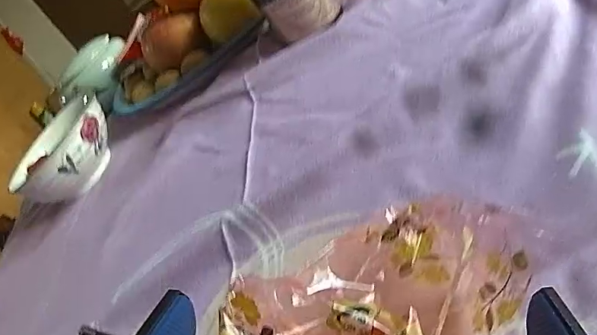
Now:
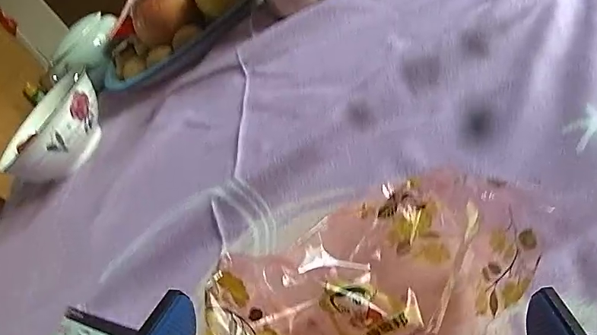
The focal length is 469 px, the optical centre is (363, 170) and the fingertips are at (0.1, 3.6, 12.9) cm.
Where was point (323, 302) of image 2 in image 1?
[330, 320]
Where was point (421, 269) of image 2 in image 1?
[422, 289]
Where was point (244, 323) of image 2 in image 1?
out of view
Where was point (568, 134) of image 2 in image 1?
[562, 160]
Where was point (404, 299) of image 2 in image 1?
[405, 317]
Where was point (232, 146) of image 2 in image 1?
[241, 171]
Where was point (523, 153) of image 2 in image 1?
[518, 179]
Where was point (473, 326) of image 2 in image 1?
out of view
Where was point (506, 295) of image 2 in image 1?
[501, 313]
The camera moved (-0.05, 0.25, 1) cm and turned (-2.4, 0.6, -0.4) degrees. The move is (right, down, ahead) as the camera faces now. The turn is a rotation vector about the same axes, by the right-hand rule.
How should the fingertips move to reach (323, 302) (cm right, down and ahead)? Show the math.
In image 1: (330, 320)
Lens distortion: small
Without the rotation = (330, 320) rotated by (2.4, -0.6, 0.4) degrees = (325, 298)
Parallax in y = 298 - 302 = -4 px, too small to triangulate
Depth: about 13.5 cm
Right of the camera = (x - centre x) * depth / focal length = (323 - 363) * 13.5 / 469 = -1.2 cm
Down from the camera = (y - centre y) * depth / focal length = (302 - 170) * 13.5 / 469 = 3.8 cm
From the fingertips = (right, down, depth) - fingertips = (-1.2, 3.8, 13.5) - (0.1, 3.6, 12.9) = (-1.3, 0.2, 0.6) cm
Between the fingers? yes
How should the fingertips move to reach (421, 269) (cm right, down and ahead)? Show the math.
In image 1: (422, 289)
Lens distortion: small
Without the rotation = (422, 289) rotated by (2.4, -0.6, 0.4) degrees = (416, 269)
Parallax in x = 416 - 421 = -5 px, too small to triangulate
Depth: about 13.7 cm
Right of the camera = (x - centre x) * depth / focal length = (421 - 363) * 13.7 / 469 = 1.7 cm
Down from the camera = (y - centre y) * depth / focal length = (269 - 170) * 13.7 / 469 = 2.9 cm
From the fingertips = (right, down, depth) - fingertips = (1.7, 2.9, 13.7) - (0.1, 3.6, 12.9) = (1.6, -0.7, 0.8) cm
Between the fingers? maybe
